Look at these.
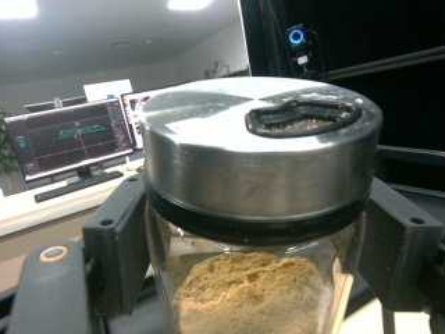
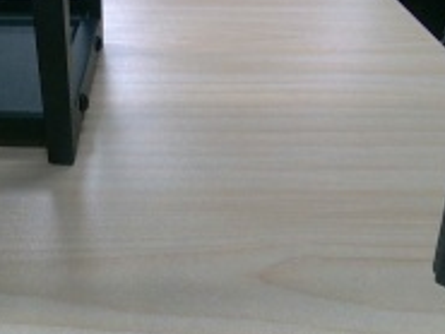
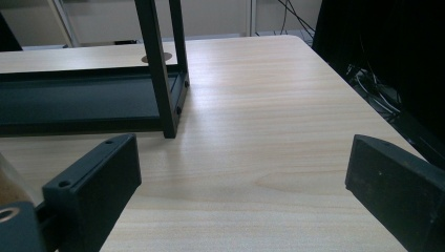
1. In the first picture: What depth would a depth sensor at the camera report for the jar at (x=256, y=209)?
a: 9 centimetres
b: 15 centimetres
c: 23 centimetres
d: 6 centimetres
d
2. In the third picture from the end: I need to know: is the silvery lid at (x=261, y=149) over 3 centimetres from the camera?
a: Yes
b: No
a
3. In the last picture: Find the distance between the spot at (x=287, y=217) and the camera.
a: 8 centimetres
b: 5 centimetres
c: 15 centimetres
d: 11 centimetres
d
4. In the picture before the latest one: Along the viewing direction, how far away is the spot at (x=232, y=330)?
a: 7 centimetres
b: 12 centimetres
b
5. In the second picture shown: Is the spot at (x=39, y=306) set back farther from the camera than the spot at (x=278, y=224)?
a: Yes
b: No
b
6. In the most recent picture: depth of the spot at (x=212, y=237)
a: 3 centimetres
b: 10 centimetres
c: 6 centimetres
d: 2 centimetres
b
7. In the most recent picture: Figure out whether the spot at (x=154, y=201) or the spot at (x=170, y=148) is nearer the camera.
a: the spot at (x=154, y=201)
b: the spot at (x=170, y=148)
a
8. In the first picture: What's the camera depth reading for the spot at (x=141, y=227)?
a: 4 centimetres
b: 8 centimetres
b
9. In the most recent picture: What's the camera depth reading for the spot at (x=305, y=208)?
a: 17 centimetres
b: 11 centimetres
b
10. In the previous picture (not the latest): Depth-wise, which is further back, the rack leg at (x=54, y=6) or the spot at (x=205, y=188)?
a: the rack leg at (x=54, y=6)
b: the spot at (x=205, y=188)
b
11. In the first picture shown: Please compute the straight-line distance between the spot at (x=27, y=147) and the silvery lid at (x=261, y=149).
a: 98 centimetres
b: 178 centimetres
b
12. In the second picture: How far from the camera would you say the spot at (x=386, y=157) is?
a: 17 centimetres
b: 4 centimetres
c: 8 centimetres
a
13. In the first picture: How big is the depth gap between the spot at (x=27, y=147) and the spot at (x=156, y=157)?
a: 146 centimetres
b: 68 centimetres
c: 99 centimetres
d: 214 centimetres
a
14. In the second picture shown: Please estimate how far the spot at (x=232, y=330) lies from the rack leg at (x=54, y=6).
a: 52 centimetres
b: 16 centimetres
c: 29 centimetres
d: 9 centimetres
d
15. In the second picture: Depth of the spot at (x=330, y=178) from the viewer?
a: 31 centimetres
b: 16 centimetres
b
